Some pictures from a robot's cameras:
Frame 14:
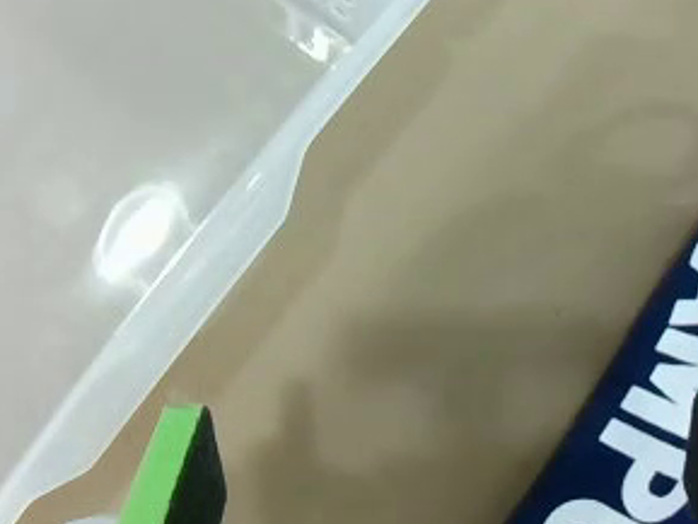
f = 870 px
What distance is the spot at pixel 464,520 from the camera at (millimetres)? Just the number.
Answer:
259
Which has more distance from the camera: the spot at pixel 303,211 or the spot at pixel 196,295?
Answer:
spot at pixel 303,211
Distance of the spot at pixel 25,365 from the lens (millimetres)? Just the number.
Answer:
253
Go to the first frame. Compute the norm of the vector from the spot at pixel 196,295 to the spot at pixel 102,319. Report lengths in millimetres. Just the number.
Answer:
79
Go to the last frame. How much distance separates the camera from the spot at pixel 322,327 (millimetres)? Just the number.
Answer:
259
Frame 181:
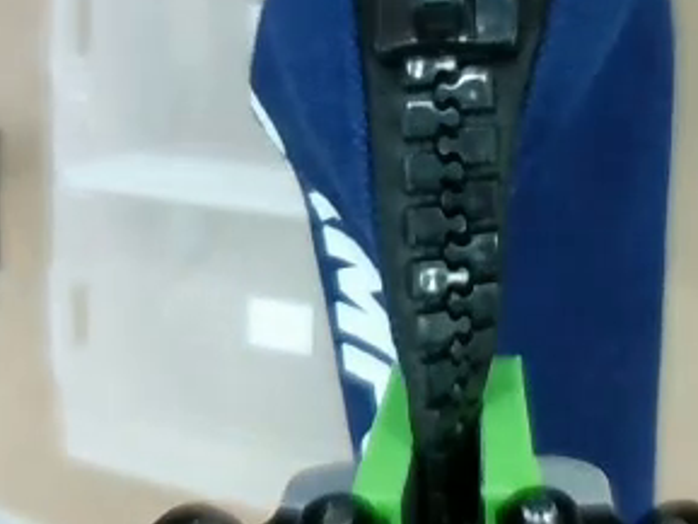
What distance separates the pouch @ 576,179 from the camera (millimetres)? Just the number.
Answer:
129
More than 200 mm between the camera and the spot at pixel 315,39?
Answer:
Nope.
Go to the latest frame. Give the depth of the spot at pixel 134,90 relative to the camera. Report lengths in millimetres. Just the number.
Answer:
641
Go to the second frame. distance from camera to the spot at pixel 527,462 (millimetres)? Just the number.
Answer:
116
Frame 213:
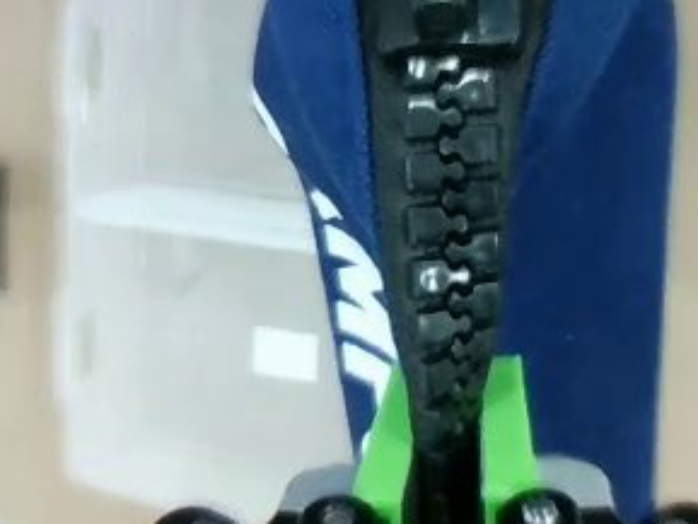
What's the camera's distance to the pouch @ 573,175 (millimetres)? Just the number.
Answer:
130
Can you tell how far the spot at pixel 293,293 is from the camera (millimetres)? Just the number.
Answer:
638
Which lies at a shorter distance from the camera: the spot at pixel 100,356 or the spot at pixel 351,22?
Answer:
spot at pixel 351,22
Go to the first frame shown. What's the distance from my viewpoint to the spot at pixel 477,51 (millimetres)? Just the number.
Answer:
265
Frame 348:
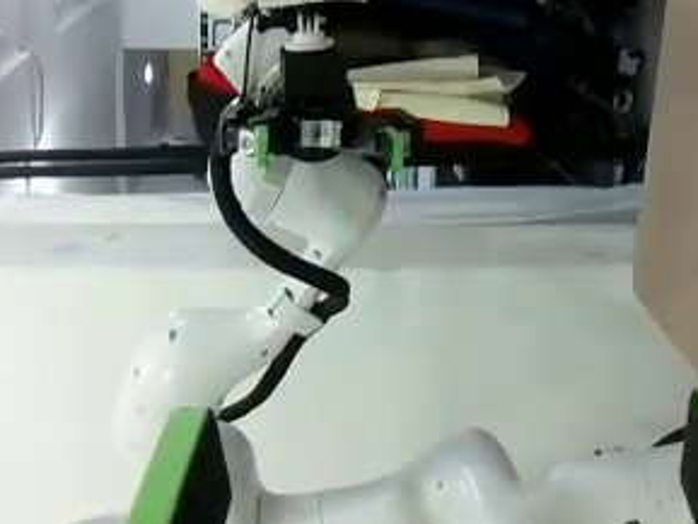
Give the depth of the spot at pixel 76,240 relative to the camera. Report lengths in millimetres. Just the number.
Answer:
2185
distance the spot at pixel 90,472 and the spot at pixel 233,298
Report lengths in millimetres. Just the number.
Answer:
632
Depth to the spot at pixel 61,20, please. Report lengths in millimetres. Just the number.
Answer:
4513
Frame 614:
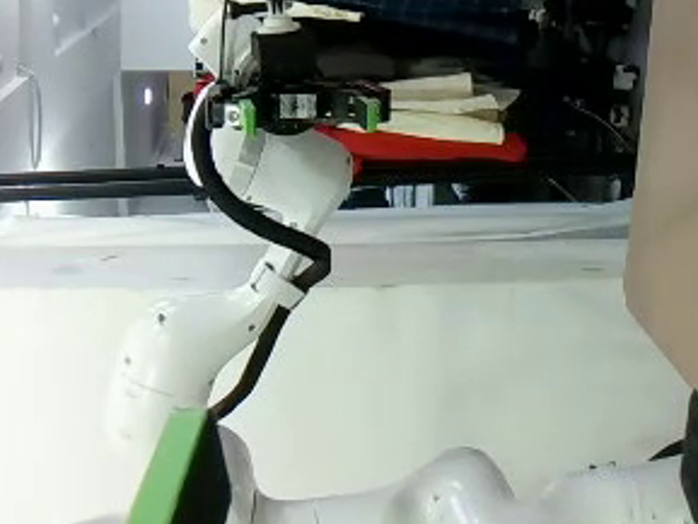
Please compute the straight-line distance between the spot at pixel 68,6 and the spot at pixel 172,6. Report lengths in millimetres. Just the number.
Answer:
1215
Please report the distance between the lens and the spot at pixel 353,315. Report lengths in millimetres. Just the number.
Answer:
2096
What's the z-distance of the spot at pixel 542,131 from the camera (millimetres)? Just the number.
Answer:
2505
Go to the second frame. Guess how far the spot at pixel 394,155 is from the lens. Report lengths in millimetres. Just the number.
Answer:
113
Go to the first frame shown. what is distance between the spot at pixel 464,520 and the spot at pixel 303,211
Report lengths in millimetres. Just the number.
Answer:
106
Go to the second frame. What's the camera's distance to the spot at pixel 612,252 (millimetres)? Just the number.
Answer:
139
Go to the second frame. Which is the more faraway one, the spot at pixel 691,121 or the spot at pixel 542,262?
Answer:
spot at pixel 691,121
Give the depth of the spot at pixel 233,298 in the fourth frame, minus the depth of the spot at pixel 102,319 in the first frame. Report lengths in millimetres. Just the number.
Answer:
1821
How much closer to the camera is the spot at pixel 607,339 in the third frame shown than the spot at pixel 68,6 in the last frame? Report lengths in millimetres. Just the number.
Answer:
4497
